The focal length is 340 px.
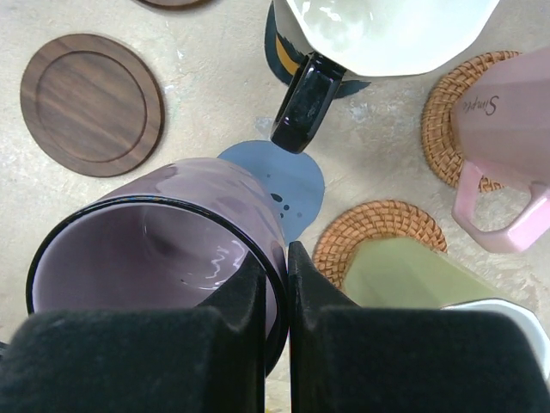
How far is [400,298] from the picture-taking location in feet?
0.557

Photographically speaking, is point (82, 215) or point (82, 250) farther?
point (82, 250)

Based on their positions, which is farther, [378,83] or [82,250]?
[378,83]

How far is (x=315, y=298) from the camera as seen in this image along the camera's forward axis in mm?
83

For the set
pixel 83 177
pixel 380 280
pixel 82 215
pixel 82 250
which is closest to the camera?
pixel 82 215

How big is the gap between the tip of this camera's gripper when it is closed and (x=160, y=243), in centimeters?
6.5

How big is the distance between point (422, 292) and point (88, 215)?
145 millimetres

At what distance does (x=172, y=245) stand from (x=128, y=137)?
0.313 ft

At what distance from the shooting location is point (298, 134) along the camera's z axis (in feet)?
0.457

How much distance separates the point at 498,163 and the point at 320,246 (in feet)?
0.420

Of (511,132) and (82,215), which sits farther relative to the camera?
(511,132)

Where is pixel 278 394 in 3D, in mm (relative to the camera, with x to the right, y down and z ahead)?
(-2, 163, 297)

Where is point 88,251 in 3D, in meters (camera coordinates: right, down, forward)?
(-0.075, 0.016, 0.131)

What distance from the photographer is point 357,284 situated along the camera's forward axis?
8.30 inches

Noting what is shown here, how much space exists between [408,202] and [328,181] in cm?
6.5

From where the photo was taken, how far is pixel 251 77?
0.736ft

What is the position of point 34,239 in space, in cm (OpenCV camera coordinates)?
(-18.2, 2.1, 24.6)

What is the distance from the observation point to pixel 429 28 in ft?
0.492

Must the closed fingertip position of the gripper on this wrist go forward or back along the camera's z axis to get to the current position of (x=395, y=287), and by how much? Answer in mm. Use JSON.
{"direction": "forward", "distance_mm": 30}

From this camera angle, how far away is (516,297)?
287 mm

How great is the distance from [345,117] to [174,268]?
0.151 meters

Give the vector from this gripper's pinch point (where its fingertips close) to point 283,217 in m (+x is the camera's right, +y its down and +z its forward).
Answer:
(0.003, -0.011, 0.101)

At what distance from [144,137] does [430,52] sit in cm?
17.8

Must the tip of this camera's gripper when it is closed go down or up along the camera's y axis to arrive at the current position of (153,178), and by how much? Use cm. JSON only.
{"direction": "up", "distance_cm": 2.8}

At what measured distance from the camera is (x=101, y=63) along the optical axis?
0.693ft

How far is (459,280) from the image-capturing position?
16.3cm

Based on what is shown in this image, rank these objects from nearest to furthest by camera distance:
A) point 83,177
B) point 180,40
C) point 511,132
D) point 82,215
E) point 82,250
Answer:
1. point 82,215
2. point 82,250
3. point 511,132
4. point 180,40
5. point 83,177
